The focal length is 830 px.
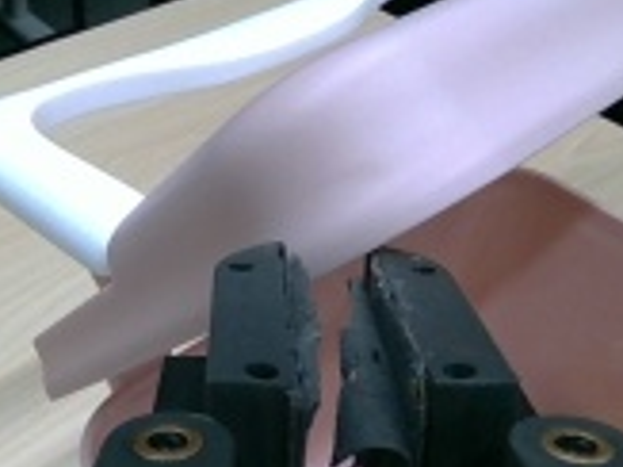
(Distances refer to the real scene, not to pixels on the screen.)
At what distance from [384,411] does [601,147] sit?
1.818 feet

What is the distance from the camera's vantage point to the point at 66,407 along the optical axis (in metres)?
0.377

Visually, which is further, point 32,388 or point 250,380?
point 32,388

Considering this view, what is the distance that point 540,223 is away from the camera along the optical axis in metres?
0.339

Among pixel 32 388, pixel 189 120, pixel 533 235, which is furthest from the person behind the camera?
pixel 189 120

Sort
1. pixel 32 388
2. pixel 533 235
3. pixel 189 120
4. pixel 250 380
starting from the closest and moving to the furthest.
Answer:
pixel 250 380
pixel 533 235
pixel 32 388
pixel 189 120

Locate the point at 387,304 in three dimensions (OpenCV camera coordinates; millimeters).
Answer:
(9, 8, 95)

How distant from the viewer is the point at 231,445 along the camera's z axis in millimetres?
70

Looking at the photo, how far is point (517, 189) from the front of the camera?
1.106 ft

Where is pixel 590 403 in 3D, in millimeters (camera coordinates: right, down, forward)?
(119, 73, 360)

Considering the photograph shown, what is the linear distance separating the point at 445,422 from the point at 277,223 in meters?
0.049

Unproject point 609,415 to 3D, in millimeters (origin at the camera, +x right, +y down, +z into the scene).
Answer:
(125, 77, 355)

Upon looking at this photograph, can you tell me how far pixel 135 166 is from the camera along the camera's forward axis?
52.5 cm

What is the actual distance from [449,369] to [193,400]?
0.086 feet

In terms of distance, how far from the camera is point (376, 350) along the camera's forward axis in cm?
9.5

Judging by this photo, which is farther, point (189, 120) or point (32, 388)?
point (189, 120)

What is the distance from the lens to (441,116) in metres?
0.118

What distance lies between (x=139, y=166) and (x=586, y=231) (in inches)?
11.63

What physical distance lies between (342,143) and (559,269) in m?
0.250

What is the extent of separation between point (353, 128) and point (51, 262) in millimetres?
369

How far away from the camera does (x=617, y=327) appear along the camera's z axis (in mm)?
335

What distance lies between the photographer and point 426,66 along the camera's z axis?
0.118 m
